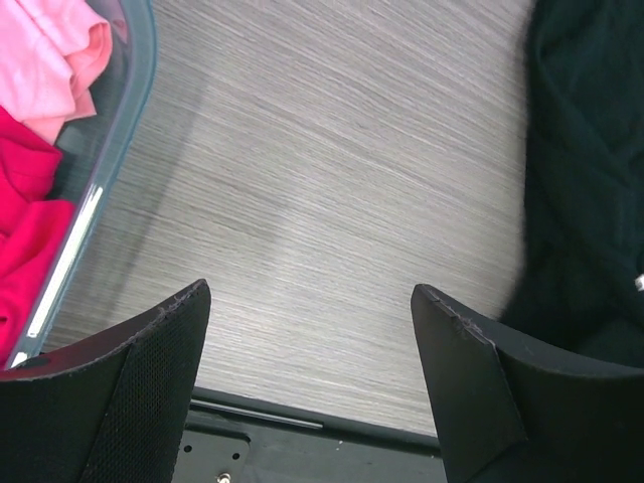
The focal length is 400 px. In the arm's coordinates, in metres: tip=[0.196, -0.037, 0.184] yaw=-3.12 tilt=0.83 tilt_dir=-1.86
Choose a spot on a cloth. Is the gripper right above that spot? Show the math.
Cloth: at (54, 40)
Where the gripper would land: (248, 245)
Error right in the picture ≈ -0.118 m
Error up in the picture ≈ 0.133 m
Picture right, in the arm's axes = (cos(yaw), sin(yaw)) = (cos(-3.12), sin(-3.12)) = (-1.000, -0.022)
Picture up, in the arm's axes = (-sin(yaw), cos(yaw)) = (0.022, -1.000)
Move = error right × picture right + error up × picture up = -0.118 × (-1.000, -0.022) + 0.133 × (0.022, -1.000) = (0.121, -0.130) m
New position = tip + move = (0.196, -0.037) + (0.121, -0.130) = (0.317, -0.167) m
Distance to move = √(0.121² + (-0.130)²) = 0.178 m
Lined up (within 0.02 m)? 0.178 ≥ 0.02, so no
